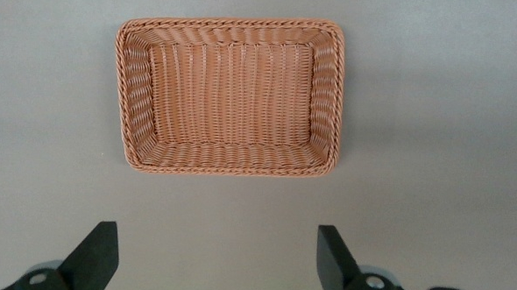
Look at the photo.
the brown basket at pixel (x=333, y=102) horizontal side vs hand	Right
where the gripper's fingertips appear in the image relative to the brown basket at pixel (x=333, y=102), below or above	Below
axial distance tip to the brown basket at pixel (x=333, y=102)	36 centimetres
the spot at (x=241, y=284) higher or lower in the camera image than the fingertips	Lower
